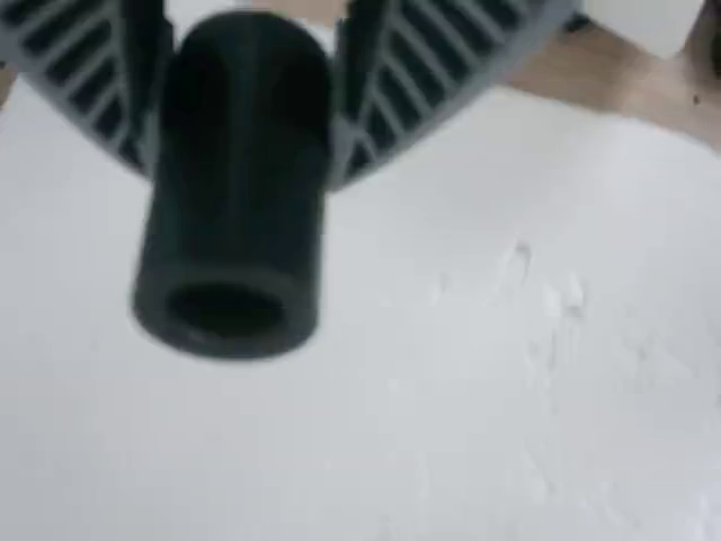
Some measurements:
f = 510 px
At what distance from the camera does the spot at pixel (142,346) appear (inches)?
10.1 in

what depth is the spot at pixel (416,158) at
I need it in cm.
26.3 cm

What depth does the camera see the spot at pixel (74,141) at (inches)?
9.5 in

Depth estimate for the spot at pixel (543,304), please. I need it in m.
0.282 m

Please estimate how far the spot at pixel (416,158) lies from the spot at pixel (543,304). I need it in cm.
10.7 cm

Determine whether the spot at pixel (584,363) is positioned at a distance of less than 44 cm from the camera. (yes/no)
yes

